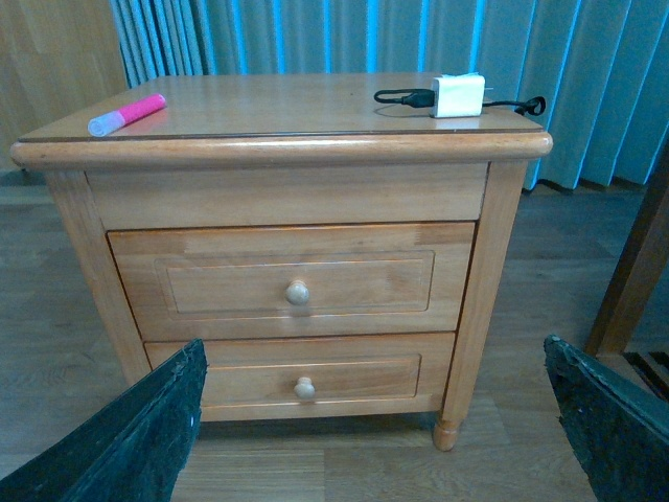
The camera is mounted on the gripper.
Please compare the surface at 85,402 and the top drawer at 282,280 and say which is nearer to the camera.
=> top drawer at 282,280
Report the depth value at the white charger at 459,93. Answer in centimeters. Leave out the unit.
=> 40.8
How far into the scene is the surface at 407,224, counting from the camera? Answer in centimeters. Leave out the unit.
=> 42.7
30 centimetres: is the surface at 36,431 farther than that from the camera?
=> yep
